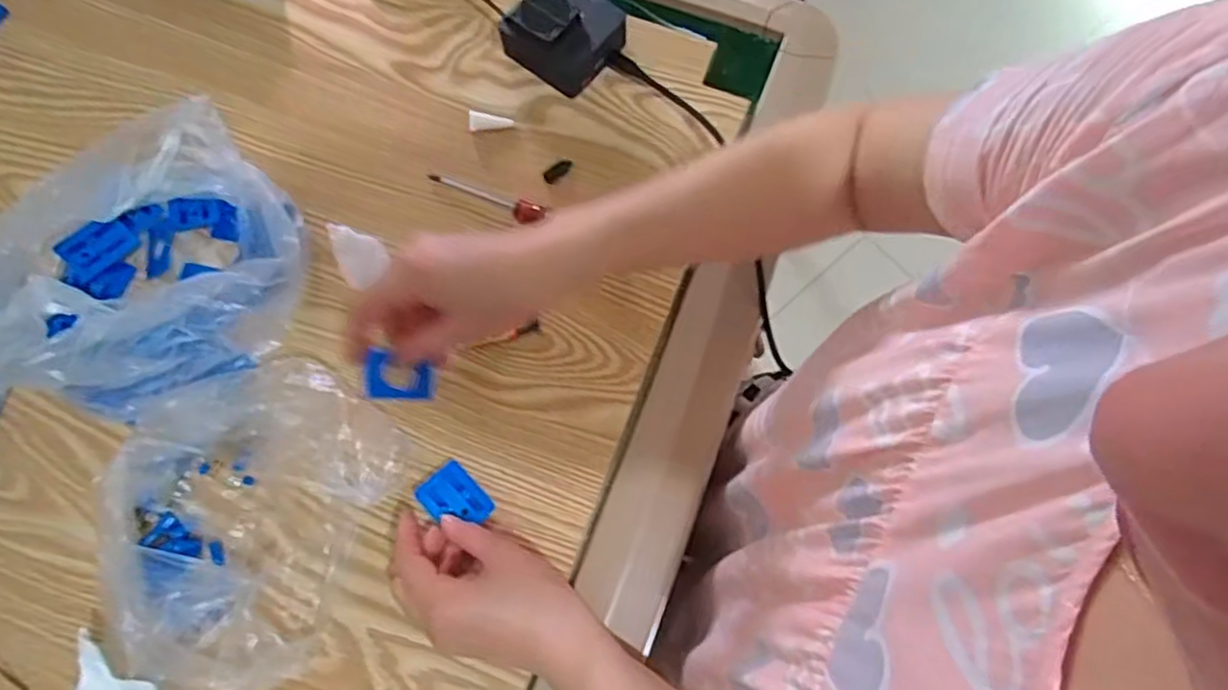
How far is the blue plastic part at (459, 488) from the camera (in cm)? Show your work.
Edge pixels: (434, 469), (484, 524)
Physical size ≈ 4.8 cm
Size in pixels = √((484 − 434)² + (524 − 469)²) = 74 px
Focal length ≈ 700 px
Distance = focal length × physical size / size in pixels = 700 × 4.8 / 74 = 45.4 cm
